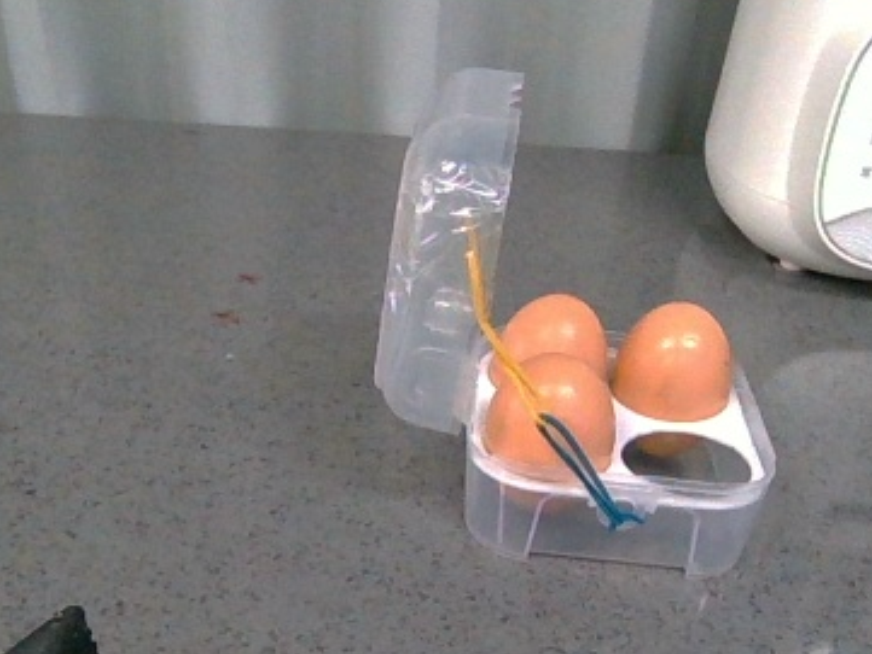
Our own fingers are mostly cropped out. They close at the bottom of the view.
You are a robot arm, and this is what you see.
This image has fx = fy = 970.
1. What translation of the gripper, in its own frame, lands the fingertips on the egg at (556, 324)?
Right by 4.7cm; down by 6.7cm; forward by 24.3cm.
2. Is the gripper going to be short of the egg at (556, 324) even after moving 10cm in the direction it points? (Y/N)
Y.
